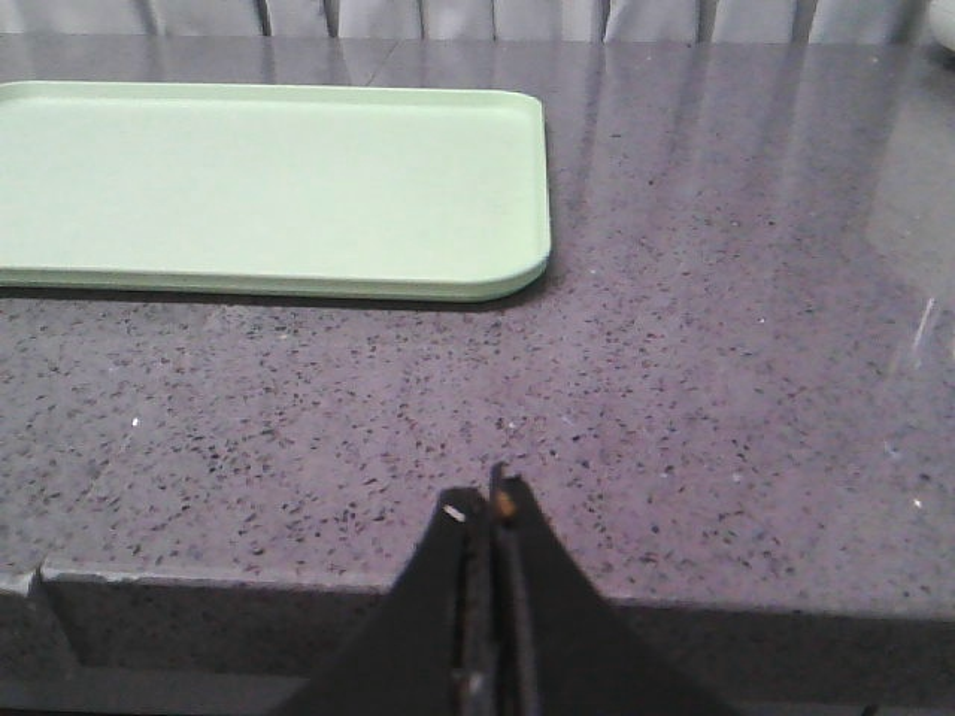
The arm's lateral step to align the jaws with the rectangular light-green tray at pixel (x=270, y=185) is 11 centimetres left.
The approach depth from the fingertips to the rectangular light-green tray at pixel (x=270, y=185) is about 29 centimetres.
